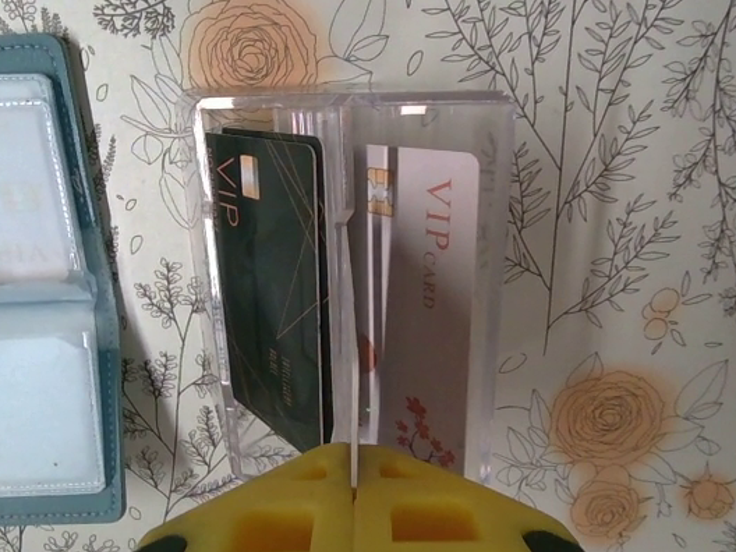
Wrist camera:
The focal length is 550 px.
How far would I have to move to get from the pale card at (423,307) to the dark card at (272,307) in a straight line? No need to be exact. -> 42 mm
please estimate depth for the dark card at (272,307)
No need to be exact. -> 146 mm
I want to know how far the pale card at (423,307) is from the camera. No need to be exact. -> 130 mm
What's the depth of the surface at (331,469) in this frame? No need to be exact. -> 81 mm
Determine whether the surface at (517,133) is located at a distance greater than 100 mm from the camera. -> yes
What depth would a depth sensor at the camera report for the surface at (50,52)? No need to be exact. -> 150 mm
